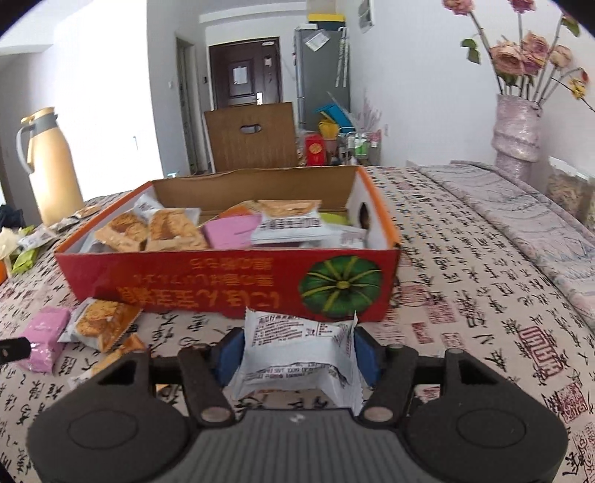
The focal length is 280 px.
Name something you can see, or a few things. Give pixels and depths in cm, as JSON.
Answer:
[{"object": "white-and-orange cracker packet", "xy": [100, 323], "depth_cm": 18.5}, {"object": "white snack packet", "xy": [293, 356], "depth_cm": 12.3}, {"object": "red cardboard box", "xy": [231, 286], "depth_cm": 19.7}]

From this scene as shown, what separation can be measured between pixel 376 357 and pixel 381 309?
0.115 m

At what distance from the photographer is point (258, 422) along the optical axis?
0.053 metres

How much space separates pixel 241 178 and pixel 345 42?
112.72 inches

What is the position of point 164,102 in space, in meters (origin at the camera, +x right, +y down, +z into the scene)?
(-1.420, -1.763, 2.302)

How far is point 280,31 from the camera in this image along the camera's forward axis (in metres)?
3.133

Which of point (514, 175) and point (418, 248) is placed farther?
point (514, 175)

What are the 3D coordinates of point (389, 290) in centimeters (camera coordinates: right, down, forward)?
(6.4, 1.6, 19.0)

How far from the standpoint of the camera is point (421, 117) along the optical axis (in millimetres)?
1129

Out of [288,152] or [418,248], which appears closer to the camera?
[418,248]

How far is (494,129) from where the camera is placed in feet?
1.572

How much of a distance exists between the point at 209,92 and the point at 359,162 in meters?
3.211

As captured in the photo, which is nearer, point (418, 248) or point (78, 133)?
point (418, 248)

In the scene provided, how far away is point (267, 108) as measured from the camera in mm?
1044

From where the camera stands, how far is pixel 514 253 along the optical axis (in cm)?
28.2

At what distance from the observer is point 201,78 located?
10.563 ft

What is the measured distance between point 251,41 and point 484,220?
4.650m

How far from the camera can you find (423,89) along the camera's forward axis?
1.028m
